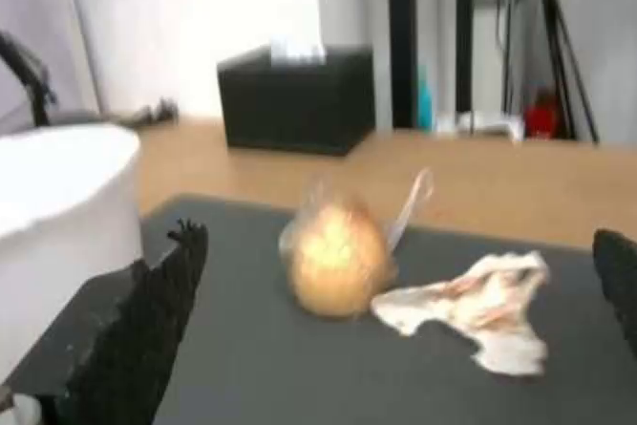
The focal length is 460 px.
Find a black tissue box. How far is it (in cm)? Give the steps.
Pixel: (301, 105)
Opposite edges: (221, 100), (373, 101)
Size in the image = √((373 - 221)² + (101 - 100)²) = 152 px
True size ≈ 22.8 cm
Depth = focal length · true size / size in the image = 460 · 22.8 / 152 = 69.0 cm
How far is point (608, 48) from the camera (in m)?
2.543
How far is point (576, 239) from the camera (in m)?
0.428
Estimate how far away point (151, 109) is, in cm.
93.2
